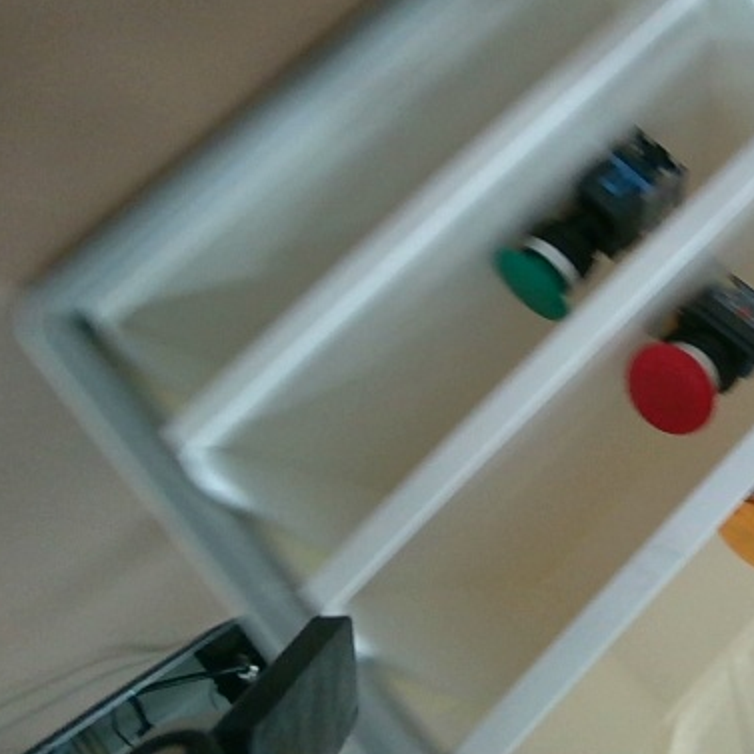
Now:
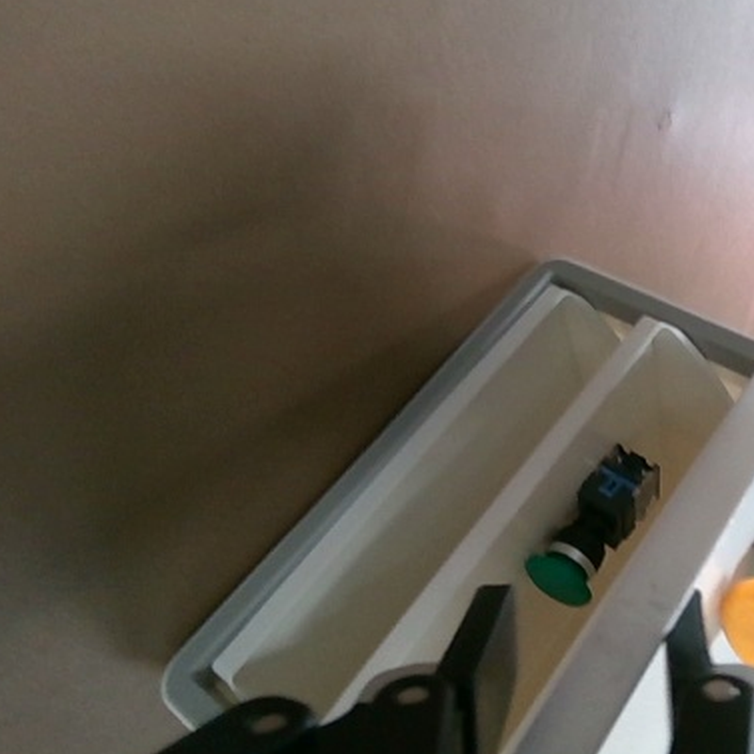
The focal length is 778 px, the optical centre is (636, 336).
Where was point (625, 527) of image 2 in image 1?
[626, 235]
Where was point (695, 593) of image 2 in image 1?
moved
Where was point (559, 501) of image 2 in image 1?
[548, 185]
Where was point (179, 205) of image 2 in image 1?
out of view
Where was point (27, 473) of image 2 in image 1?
out of view
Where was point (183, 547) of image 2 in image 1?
[21, 150]
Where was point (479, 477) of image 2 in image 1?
[454, 137]
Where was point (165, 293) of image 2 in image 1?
out of view
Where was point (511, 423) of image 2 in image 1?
[504, 73]
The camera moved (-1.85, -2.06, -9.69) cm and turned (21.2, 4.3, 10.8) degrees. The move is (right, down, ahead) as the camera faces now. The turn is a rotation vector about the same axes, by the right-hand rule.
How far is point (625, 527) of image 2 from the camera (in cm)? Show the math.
Same point in image 1: (626, 235)
Lens distortion: small
Corrected for the turn = (626, 235) rotated by (-21.2, -4.3, -10.8) degrees = (575, 535)
Shift in x = 575 − 625 = -50 px
Pixels from centre = 575 − 636 = -61 px
Depth = (focal length × move right − pixels from centre × move ahead) ÷ shift = (778 × (-1.85) − (-61) × (-9.69)) ÷ (-50) = (-1439.3 − 591.09) ÷ (-50) = -2030.39 ÷ (-50) = 40.6 cm
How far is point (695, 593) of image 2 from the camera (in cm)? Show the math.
Same point in image 1: it moved, so can't triangulate
Depth ≈ 14.6 cm
